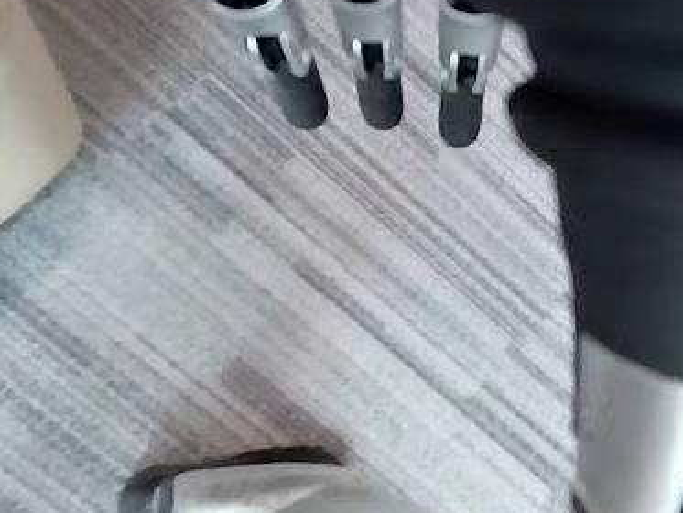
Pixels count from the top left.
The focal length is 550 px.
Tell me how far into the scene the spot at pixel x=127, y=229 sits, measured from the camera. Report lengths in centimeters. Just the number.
57.6
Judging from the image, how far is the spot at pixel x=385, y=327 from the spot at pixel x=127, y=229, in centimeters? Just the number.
26.3
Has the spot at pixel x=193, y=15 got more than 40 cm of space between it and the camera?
yes
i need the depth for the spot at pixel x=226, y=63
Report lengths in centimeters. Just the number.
59.1
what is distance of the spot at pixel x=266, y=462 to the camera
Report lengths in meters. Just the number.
0.564
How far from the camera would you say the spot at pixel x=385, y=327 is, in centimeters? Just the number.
57.8
